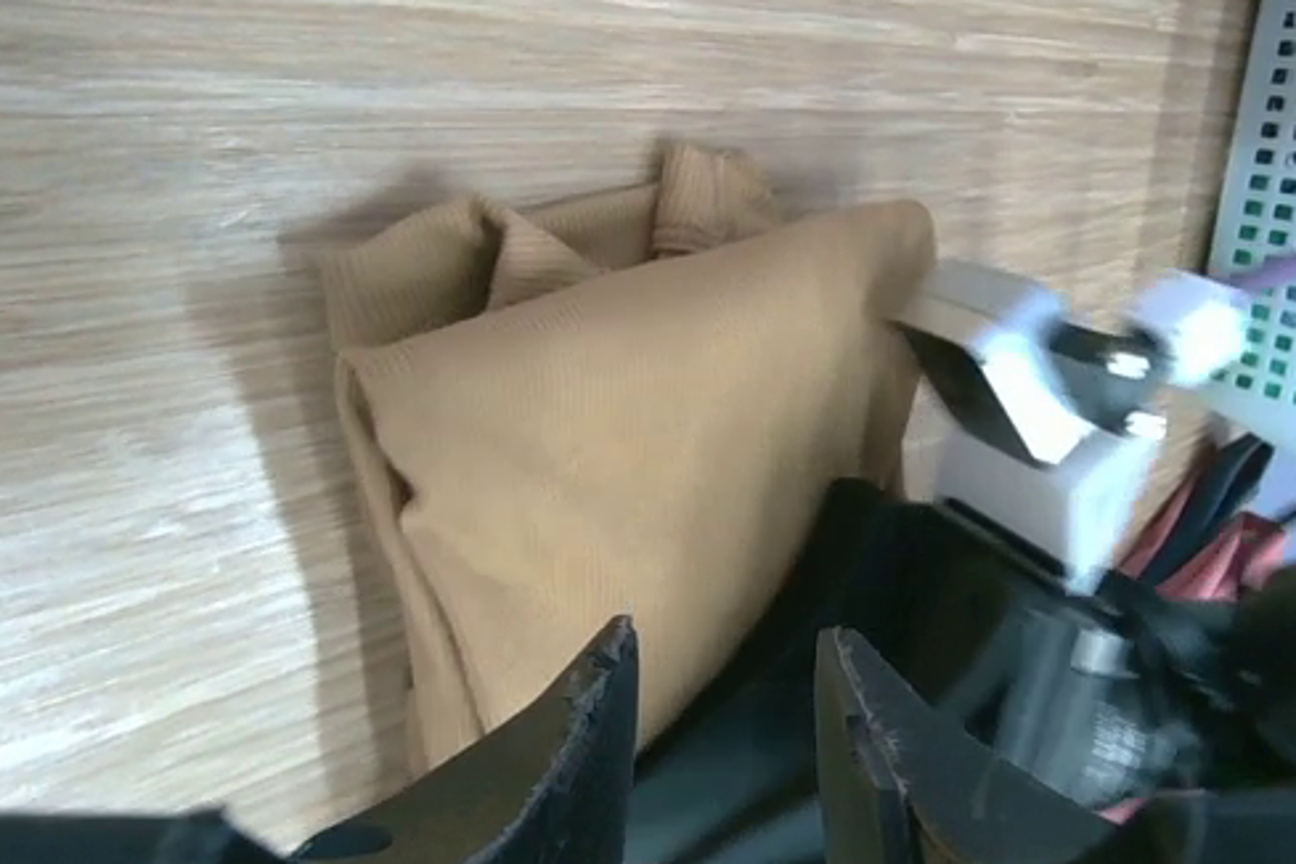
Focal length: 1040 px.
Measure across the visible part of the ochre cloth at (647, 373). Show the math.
True size ≈ 11.5 cm
Endpoints: (609, 194), (711, 674)
Size in the image = √((711 - 609)² + (674 - 194)²) = 491 px
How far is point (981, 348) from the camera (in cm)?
21.7
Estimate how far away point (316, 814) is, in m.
0.23
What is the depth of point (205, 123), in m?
0.17
